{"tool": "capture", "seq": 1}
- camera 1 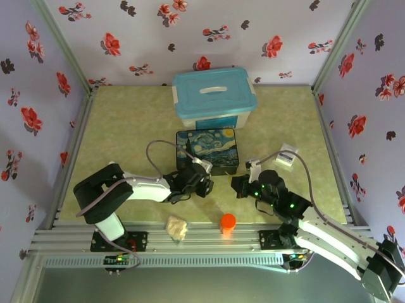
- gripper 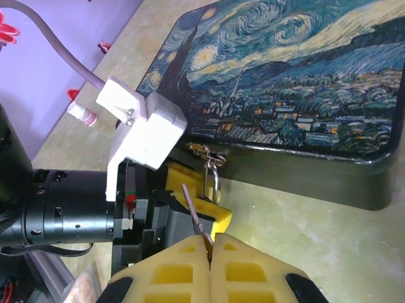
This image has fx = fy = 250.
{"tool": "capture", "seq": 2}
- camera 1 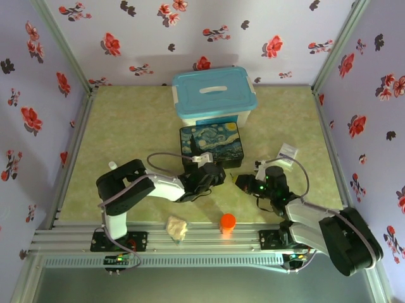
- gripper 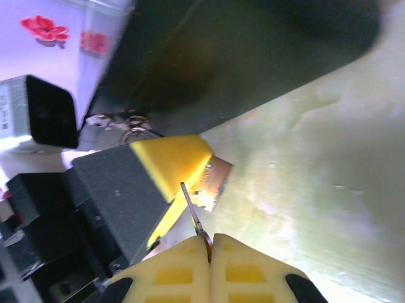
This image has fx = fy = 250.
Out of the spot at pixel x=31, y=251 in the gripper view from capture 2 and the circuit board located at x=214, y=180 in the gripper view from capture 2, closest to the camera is the spot at pixel x=31, y=251 in the gripper view from capture 2.
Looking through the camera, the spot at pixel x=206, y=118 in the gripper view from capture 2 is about 16 cm away.
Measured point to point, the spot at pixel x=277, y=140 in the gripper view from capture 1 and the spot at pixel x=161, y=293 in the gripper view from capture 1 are 11 cm apart.
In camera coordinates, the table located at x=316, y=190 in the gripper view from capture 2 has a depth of 11 cm.
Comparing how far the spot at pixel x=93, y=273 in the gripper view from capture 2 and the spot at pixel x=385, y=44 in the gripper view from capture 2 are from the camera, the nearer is the spot at pixel x=385, y=44 in the gripper view from capture 2.
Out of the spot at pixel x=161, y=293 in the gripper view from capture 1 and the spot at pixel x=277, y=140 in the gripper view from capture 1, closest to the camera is the spot at pixel x=161, y=293 in the gripper view from capture 1.
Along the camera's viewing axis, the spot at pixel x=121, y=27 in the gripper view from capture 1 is 78 cm out.
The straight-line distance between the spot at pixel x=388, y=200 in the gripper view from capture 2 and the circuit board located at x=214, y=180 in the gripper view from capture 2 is 8 cm.
